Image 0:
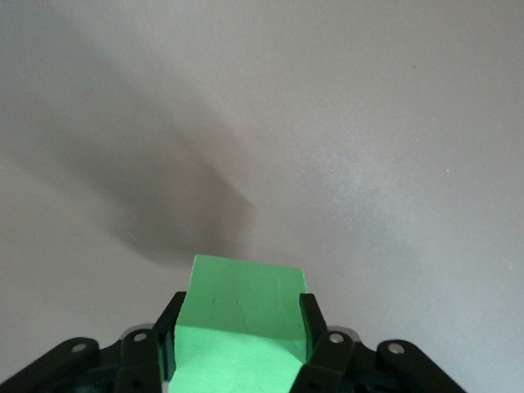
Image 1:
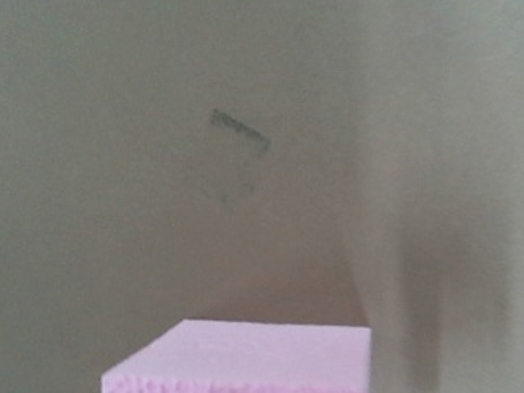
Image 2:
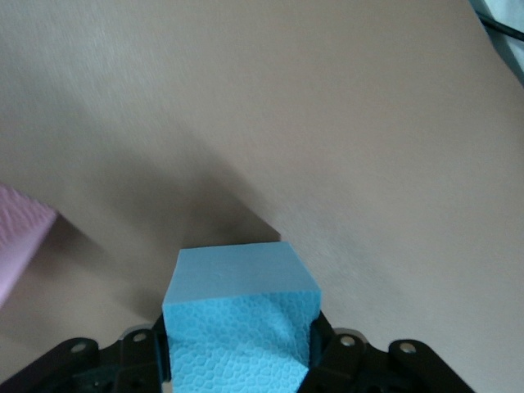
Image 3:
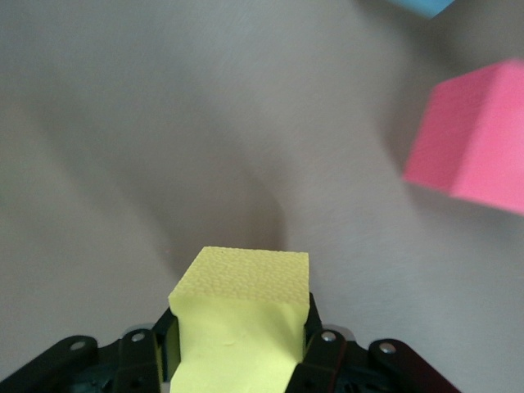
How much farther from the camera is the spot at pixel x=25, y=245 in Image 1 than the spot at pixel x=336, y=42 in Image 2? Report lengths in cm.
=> 3.7
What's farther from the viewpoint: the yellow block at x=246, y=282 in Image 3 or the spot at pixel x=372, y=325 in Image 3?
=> spot at pixel x=372, y=325 in Image 3
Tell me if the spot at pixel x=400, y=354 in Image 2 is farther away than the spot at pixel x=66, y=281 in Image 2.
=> Nope
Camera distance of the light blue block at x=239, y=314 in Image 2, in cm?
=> 11.8
